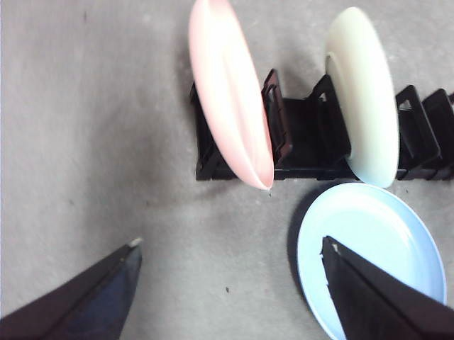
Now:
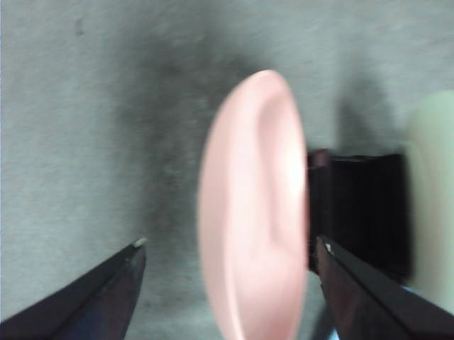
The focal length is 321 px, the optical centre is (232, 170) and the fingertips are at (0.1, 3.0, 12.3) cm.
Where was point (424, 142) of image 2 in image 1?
[339, 48]
